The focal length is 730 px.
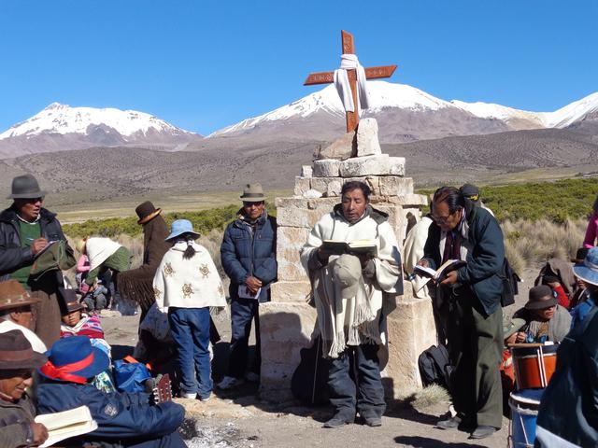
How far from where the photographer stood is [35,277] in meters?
5.93

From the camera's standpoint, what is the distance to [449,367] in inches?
226

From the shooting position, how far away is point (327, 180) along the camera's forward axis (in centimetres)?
711

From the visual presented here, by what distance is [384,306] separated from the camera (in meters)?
5.96

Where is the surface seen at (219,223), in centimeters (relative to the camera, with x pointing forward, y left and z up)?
(2492, 273, 2)

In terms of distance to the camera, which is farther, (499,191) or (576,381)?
(499,191)

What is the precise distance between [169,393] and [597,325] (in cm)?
300

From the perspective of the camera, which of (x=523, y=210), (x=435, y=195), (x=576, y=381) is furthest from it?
(x=523, y=210)

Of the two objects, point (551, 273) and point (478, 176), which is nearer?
point (551, 273)

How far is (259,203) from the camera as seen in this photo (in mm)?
7312

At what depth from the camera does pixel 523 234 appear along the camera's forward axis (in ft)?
56.5

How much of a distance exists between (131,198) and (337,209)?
219ft

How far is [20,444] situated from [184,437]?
267 centimetres

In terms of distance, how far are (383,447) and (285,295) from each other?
2.16m

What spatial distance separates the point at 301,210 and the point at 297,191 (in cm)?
26

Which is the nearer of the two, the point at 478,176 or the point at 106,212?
the point at 106,212

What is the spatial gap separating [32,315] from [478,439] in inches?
142

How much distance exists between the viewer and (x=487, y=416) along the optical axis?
5.34m

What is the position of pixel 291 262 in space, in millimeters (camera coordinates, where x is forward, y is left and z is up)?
(7191, 78, -382)

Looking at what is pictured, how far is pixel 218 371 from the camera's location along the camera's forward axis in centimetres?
792

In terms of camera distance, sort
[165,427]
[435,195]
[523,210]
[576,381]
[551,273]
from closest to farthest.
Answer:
1. [576,381]
2. [165,427]
3. [435,195]
4. [551,273]
5. [523,210]

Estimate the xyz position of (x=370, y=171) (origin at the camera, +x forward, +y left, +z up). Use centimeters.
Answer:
(687, -67, 50)

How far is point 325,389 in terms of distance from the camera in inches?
260
